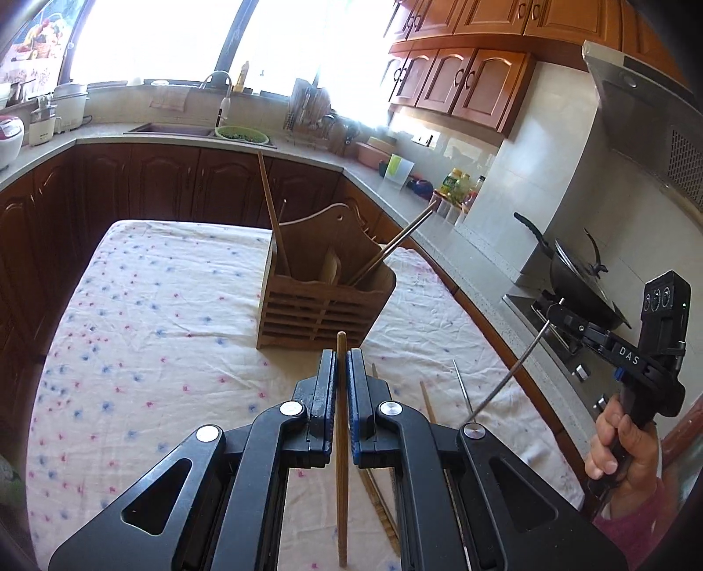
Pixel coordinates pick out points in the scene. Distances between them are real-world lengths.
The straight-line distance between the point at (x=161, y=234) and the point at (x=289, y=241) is 12.5 inches.
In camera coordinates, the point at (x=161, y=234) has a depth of 17.4 inches.
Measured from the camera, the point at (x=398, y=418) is 2.7 inches away.
